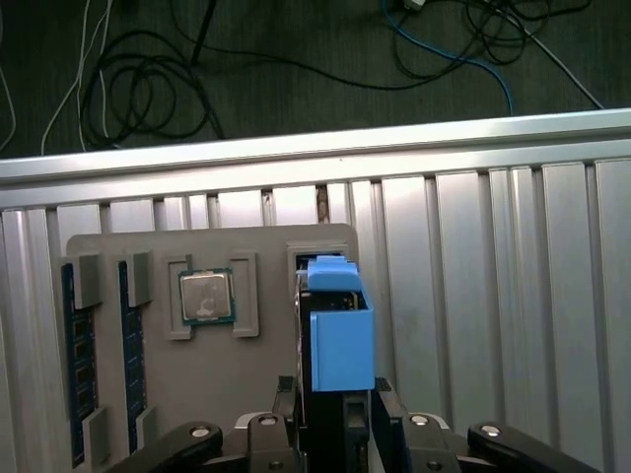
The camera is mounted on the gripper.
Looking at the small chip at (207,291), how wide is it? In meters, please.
About 0.033 m
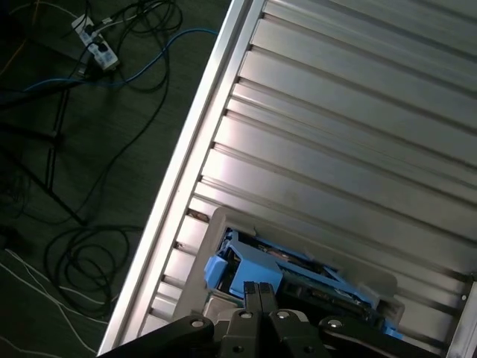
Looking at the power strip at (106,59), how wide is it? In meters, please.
About 0.073 m
